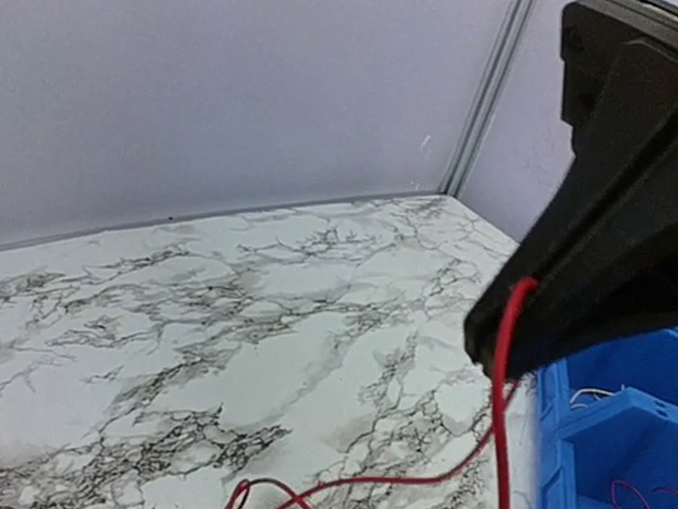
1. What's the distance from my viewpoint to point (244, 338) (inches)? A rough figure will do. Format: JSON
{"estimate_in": 18}
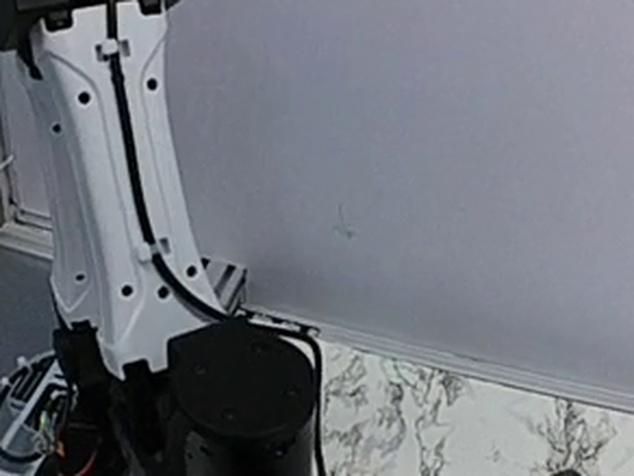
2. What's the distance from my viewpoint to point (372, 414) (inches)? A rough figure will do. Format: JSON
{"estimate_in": 26}
